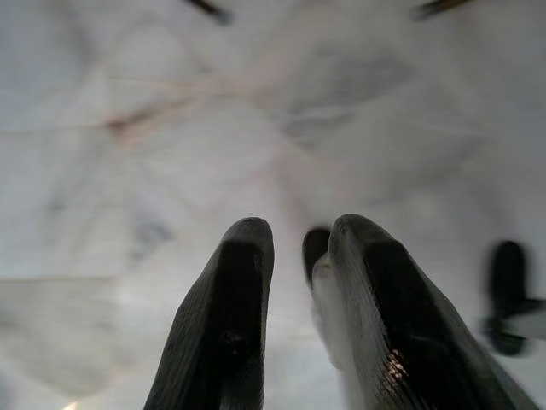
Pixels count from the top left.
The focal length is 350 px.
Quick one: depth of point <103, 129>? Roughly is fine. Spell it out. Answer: Seventy-seven centimetres.
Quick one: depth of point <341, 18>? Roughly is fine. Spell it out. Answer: Seventy-four centimetres.
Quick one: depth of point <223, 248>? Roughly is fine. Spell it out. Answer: Nine centimetres.
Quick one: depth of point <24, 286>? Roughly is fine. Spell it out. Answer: Eighty centimetres.
